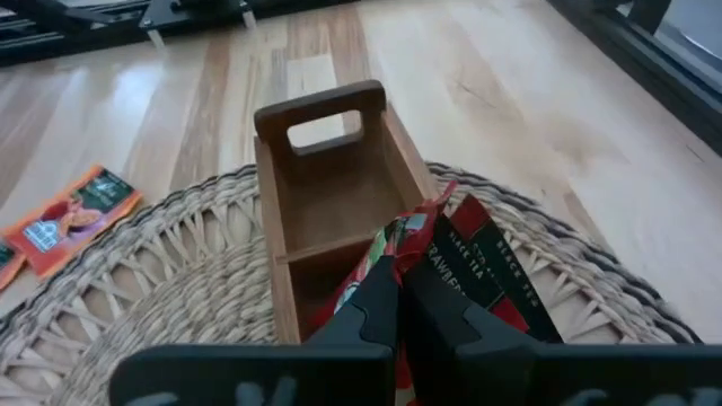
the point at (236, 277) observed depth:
0.21 m.
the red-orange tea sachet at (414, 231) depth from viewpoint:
0.11 m.
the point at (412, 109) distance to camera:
0.28 m.
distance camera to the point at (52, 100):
0.36 m.
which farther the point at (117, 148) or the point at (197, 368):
The point at (117, 148).
